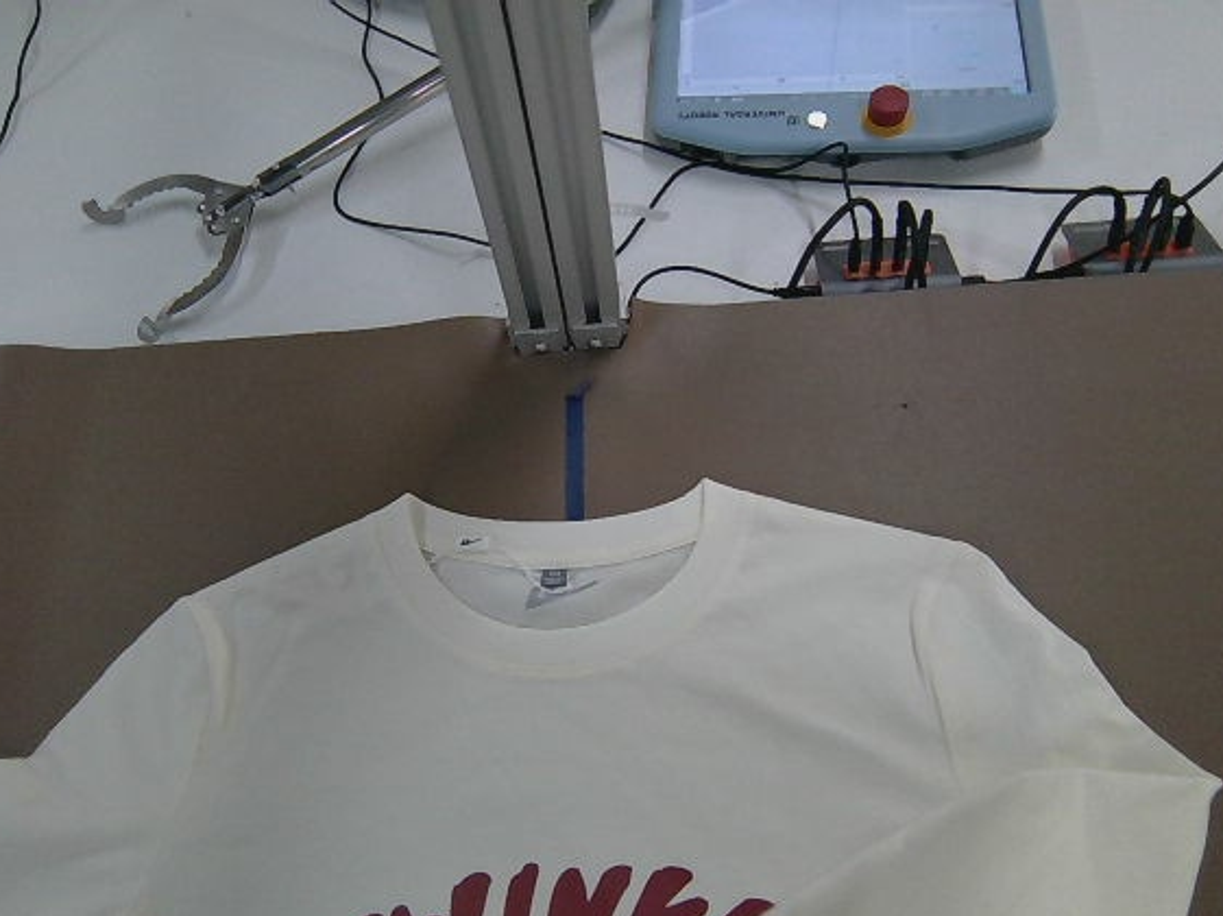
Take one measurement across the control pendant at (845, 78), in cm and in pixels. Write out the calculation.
Physical size: about 30.1 cm
Endpoints: (648, 78), (1051, 78)
Size in pixels = 1051 - 648 = 403 px
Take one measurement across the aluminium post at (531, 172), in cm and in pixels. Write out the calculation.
Physical size: about 6.2 cm
Endpoints: (473, 180), (603, 164)
Size in pixels = sqrt((603 - 473)^2 + (180 - 164)^2) = 131 px
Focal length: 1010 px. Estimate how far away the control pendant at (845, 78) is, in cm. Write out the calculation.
Depth = focal length * physical size / size in pixels = 1010 * 30.1 / 403 = 75.4 cm
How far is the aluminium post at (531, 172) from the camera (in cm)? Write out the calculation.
Depth = focal length * physical size / size in pixels = 1010 * 6.2 / 131 = 47.8 cm
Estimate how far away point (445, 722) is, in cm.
50.8
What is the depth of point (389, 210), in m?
0.796
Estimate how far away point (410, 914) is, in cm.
46.9
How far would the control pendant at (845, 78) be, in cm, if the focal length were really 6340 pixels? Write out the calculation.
Depth = focal length * physical size / size in pixels = 6340 * 30.1 / 403 = 473.5 cm
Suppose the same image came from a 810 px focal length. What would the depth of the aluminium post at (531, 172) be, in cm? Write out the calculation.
Depth = focal length * physical size / size in pixels = 810 * 6.2 / 131 = 38.3 cm
